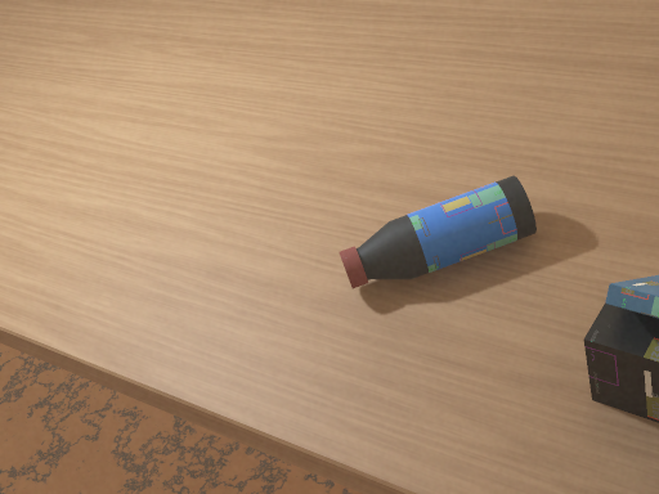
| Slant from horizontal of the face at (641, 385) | 90° |
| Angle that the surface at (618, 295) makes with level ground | 49° |
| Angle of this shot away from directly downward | 49° |
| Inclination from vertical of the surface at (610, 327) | 90° |
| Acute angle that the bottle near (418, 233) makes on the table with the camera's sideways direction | 13° |
